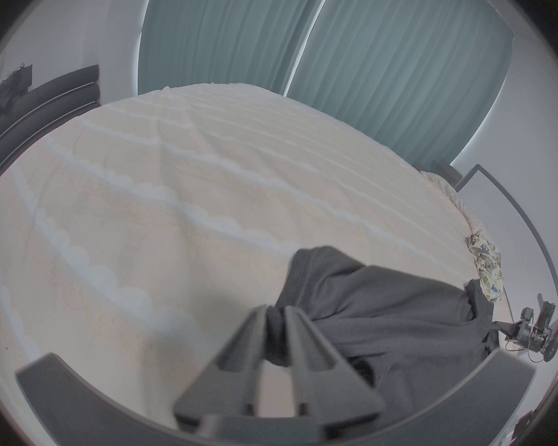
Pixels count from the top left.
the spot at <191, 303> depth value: 0.078 meters
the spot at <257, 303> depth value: 0.092 meters
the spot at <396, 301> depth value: 0.114 meters
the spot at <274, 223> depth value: 0.139 meters
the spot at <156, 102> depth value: 0.260 meters
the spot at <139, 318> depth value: 0.061 meters
